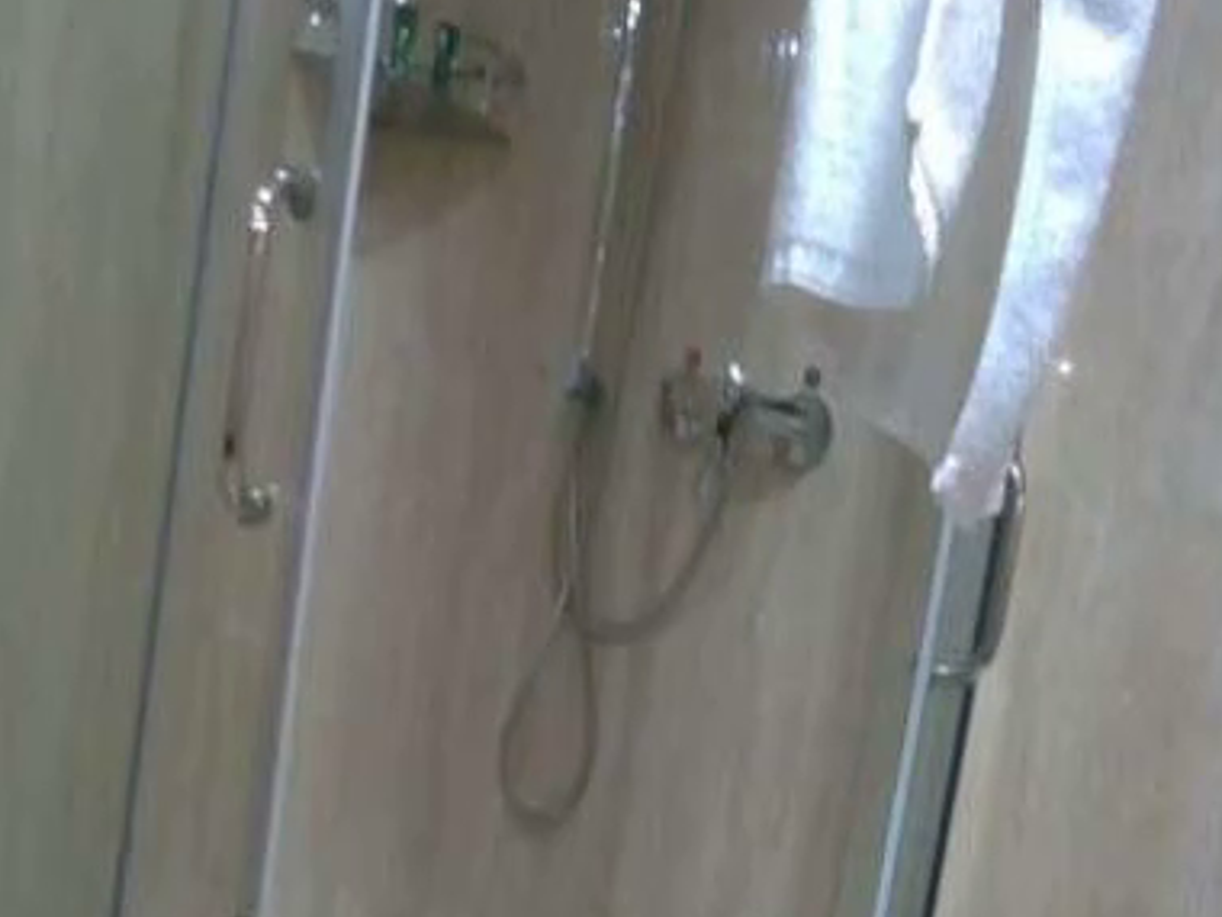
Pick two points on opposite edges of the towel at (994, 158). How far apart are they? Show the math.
True size ~ 15.0 cm
Edges: (788, 119), (1111, 180)
Apparent size = sqrt((1111 - 788)**2 + (180 - 119)**2) = 329 px
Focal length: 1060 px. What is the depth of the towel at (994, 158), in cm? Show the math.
Depth = focal length * true size / apparent size = 1060 * 15.0 / 329 = 48.3 cm
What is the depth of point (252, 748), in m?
0.590
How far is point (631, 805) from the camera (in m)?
1.271
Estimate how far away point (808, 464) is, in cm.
120.7
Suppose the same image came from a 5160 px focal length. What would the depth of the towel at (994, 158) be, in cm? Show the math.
Depth = focal length * true size / apparent size = 5160 * 15.0 / 329 = 235.3 cm
